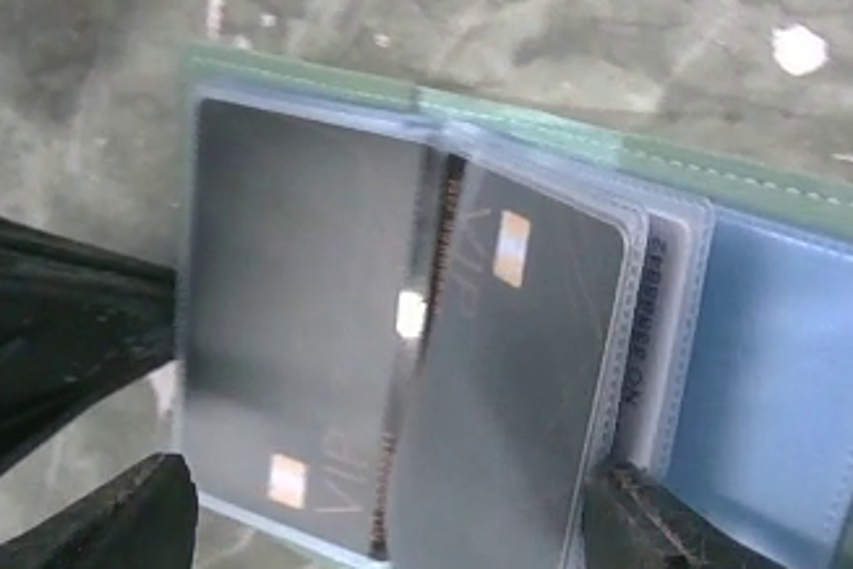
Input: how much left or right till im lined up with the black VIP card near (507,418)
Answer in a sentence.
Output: Relative to the jaws, the side-to-side position of the black VIP card near (507,418) is 0.6 inches to the right.
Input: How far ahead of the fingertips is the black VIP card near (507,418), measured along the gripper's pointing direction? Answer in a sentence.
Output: The approach depth from the fingertips to the black VIP card near (507,418) is about 0.6 inches.
